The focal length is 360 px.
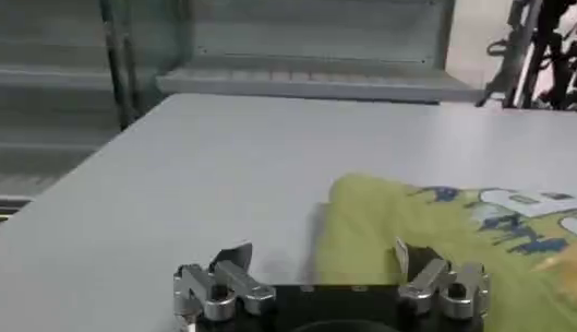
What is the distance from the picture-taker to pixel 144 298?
0.203m

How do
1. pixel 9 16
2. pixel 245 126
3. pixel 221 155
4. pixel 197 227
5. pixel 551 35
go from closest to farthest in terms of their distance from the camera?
pixel 197 227
pixel 221 155
pixel 245 126
pixel 551 35
pixel 9 16

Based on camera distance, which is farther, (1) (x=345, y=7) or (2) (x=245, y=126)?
(1) (x=345, y=7)

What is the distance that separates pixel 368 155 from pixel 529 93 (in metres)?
0.977

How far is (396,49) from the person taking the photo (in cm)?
128.9

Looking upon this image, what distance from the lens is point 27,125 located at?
1370 millimetres

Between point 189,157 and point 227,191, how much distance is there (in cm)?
8.2

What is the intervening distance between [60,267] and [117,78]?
0.750 metres

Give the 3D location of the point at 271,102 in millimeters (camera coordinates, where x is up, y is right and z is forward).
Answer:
(103, -27, 580)

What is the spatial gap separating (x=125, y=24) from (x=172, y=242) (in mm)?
752

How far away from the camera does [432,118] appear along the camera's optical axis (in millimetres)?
531

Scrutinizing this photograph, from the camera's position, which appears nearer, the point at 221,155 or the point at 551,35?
the point at 221,155

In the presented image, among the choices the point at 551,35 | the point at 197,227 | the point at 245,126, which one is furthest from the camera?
the point at 551,35

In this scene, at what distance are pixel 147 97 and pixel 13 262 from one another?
78.7 centimetres

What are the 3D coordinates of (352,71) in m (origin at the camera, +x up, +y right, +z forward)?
(0.303, 0.207, 1.144)

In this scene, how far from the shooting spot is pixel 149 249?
0.791 ft

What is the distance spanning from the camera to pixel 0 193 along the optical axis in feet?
3.760

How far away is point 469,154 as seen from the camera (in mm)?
407

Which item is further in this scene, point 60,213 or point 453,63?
point 453,63

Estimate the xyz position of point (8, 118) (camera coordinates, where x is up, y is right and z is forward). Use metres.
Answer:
(0.175, -1.029, 1.363)

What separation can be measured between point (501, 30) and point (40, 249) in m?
1.478

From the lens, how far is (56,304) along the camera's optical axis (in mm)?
198

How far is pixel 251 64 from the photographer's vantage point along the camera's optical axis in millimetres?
1160
